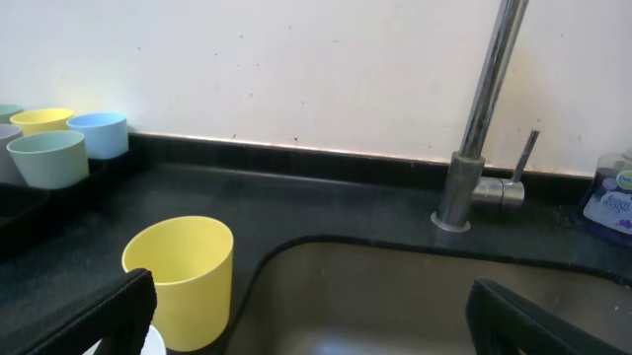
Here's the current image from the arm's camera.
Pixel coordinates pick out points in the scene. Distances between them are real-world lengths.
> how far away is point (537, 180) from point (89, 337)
53.7 cm
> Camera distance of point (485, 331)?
8.7 cm
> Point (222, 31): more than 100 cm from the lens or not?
no
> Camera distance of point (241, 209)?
41.9 cm
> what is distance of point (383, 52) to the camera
43.3 cm
